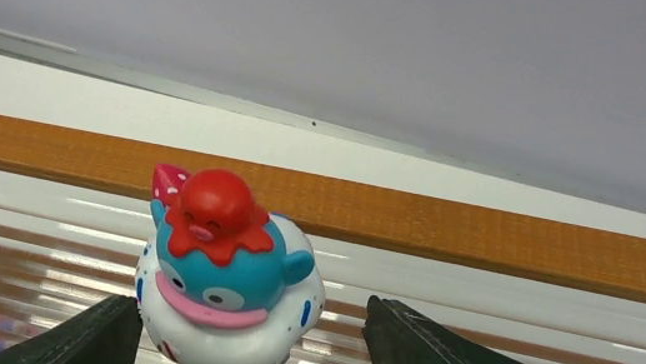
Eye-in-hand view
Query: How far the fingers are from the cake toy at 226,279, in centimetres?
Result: 6.2 centimetres.
